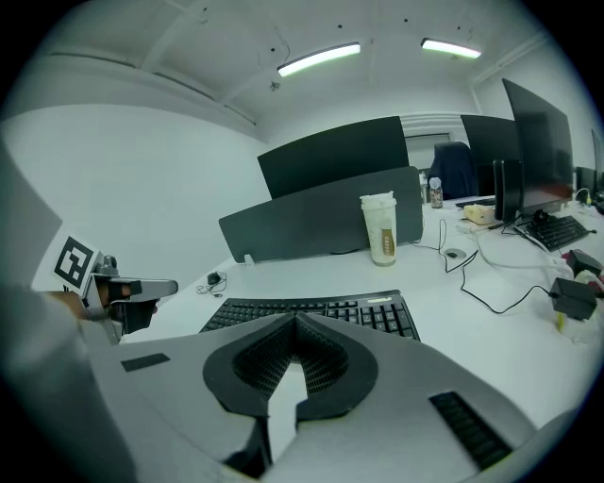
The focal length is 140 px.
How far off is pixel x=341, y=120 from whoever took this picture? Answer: ~238.9 cm.
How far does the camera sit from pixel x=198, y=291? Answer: ~53.5 cm.
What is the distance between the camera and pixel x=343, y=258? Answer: ~48.6 cm.
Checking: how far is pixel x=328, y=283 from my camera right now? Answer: ~37.9 cm.
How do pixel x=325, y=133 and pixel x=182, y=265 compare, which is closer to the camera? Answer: Pixel x=325, y=133.
